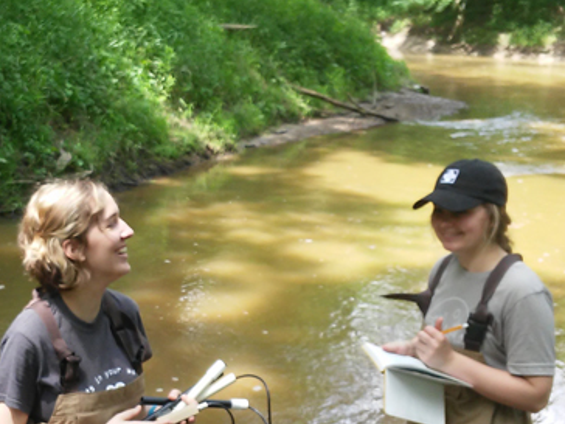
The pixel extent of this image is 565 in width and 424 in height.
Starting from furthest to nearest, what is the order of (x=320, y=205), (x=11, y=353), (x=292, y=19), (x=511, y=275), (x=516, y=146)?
1. (x=292, y=19)
2. (x=516, y=146)
3. (x=320, y=205)
4. (x=511, y=275)
5. (x=11, y=353)

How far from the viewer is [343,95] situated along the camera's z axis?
703 inches

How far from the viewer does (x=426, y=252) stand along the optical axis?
8999 mm

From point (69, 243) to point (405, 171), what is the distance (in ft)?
35.4

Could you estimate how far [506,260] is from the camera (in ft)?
8.91

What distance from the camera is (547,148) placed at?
15.0 metres

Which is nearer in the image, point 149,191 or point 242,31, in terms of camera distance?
point 149,191

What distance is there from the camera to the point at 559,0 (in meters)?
36.4

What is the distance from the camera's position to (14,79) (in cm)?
1016

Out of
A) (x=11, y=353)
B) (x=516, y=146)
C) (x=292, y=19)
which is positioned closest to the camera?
(x=11, y=353)

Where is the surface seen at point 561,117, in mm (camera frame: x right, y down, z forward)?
(5236, -1778, 18794)

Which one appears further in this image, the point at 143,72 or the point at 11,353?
the point at 143,72

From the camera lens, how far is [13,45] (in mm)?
10627

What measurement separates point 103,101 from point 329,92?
7.17m

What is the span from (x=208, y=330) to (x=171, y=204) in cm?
383

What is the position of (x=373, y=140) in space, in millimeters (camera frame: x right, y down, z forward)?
(1418, -1123, 15393)

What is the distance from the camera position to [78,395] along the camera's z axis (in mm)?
2237

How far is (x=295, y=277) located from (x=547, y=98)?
15321 millimetres

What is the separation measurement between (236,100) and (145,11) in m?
1.99

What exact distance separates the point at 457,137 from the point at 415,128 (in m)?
1.21

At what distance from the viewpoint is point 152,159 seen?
11.7 meters

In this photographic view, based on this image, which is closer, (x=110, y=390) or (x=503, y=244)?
(x=110, y=390)

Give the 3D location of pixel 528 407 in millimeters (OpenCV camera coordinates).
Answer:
(652, 523, 2608)
